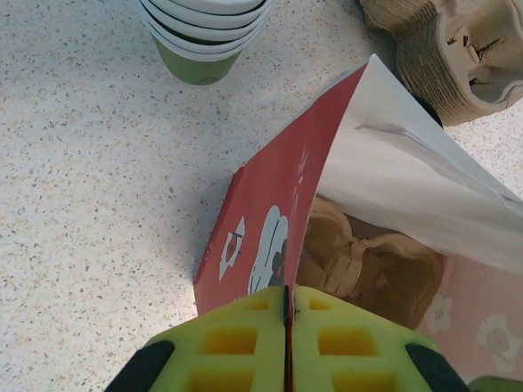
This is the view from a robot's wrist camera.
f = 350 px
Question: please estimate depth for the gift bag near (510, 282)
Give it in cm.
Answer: 24.0 cm

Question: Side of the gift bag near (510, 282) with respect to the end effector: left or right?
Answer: right

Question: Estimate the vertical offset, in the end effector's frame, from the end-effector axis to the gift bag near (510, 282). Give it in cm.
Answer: down 10.1 cm

